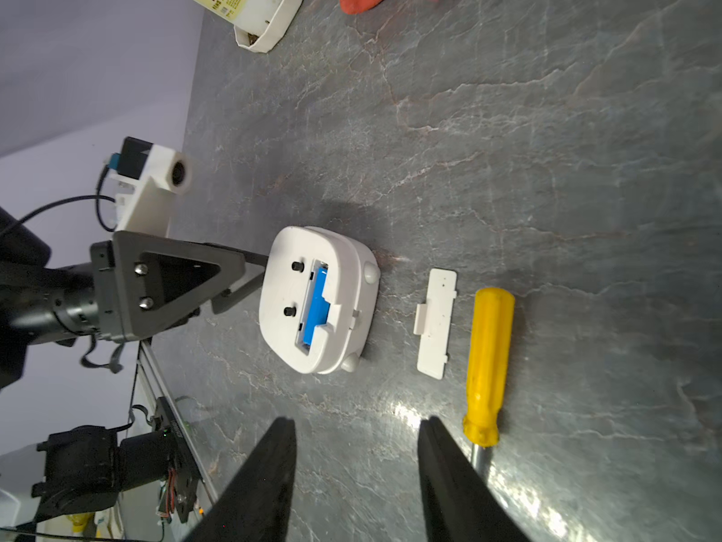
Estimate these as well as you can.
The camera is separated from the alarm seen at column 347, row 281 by 189 millimetres.
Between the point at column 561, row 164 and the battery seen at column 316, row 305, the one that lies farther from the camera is the battery seen at column 316, row 305.
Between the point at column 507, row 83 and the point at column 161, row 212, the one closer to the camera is the point at column 507, row 83.
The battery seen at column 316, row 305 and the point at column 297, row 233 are 51 millimetres apart.
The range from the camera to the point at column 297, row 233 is 213 millimetres.
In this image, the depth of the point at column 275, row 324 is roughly 224 millimetres.
